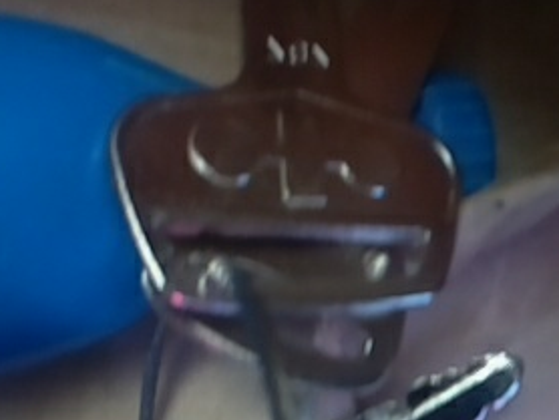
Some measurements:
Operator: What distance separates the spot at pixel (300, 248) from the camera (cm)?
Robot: Seen from the camera, the spot at pixel (300, 248) lies at a depth of 5.8 cm.
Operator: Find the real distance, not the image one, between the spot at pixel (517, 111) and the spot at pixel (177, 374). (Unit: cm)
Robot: The distance of the spot at pixel (517, 111) from the spot at pixel (177, 374) is about 5.0 cm.
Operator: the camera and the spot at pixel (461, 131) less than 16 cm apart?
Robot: yes
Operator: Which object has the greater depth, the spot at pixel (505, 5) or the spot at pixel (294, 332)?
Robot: Of the spot at pixel (505, 5) and the spot at pixel (294, 332), the one farther from the camera is the spot at pixel (505, 5).
